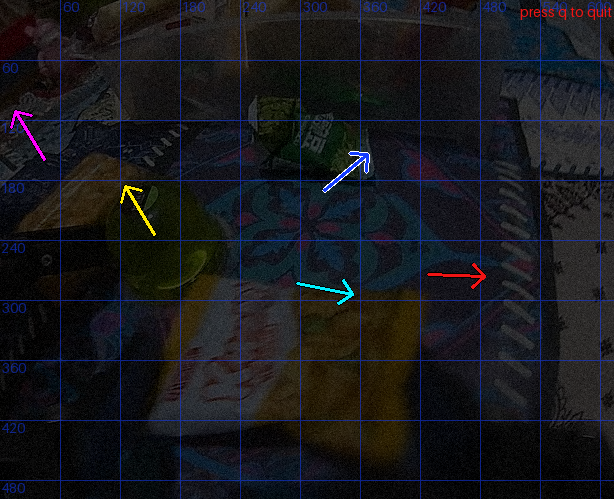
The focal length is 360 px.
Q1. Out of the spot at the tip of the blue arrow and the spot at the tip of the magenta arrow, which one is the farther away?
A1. spot at the tip of the magenta arrow

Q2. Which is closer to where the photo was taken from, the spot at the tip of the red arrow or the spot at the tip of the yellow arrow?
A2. spot at the tip of the red arrow

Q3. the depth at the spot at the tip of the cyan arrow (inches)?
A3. 4.3

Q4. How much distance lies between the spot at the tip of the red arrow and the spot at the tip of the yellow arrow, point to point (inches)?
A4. 6.3

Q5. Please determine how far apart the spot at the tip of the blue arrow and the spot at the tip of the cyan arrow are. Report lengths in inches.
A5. 3.5

